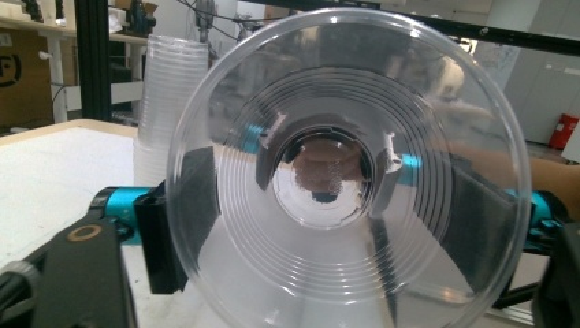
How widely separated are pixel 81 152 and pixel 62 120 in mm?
1968

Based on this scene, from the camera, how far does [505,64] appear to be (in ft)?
12.522

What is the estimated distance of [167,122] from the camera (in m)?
0.256

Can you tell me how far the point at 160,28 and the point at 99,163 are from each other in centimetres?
277.2

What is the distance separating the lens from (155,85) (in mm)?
247

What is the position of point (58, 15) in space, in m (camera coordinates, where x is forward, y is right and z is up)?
(1.972, -1.553, 0.995)

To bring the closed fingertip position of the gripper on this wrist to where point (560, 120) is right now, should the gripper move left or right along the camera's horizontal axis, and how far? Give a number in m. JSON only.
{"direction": "right", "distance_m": 3.984}

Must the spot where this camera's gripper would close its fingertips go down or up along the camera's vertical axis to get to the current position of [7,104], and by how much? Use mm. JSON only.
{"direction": "up", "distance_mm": 419}

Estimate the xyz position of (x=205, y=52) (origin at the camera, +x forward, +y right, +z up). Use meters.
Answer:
(0.259, -0.074, 0.098)

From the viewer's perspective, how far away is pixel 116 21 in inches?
90.98

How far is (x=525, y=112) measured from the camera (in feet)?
13.983

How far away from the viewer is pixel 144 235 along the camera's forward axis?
0.090 meters

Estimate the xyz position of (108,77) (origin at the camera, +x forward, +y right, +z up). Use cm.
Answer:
(123.4, -76.0, 36.5)

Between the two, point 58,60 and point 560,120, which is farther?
point 560,120

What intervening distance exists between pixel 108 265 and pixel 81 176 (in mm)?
386

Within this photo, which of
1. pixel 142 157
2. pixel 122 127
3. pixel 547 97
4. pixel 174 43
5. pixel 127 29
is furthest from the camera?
pixel 547 97

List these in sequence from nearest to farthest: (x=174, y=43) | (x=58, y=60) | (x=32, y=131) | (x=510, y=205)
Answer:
(x=510, y=205) → (x=174, y=43) → (x=32, y=131) → (x=58, y=60)

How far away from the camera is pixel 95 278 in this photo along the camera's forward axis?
0.183 feet

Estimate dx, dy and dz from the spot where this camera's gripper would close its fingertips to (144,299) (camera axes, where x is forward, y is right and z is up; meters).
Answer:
(0.108, -0.119, -0.095)

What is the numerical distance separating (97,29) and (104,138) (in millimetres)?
891

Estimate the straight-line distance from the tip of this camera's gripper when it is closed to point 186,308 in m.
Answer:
0.172

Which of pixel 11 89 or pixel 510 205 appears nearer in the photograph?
pixel 510 205

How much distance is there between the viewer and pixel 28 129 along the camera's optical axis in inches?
85.04

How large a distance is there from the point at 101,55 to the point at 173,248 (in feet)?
4.498

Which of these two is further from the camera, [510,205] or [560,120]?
[560,120]

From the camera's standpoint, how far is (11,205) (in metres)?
0.295

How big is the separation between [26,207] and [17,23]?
2307 millimetres
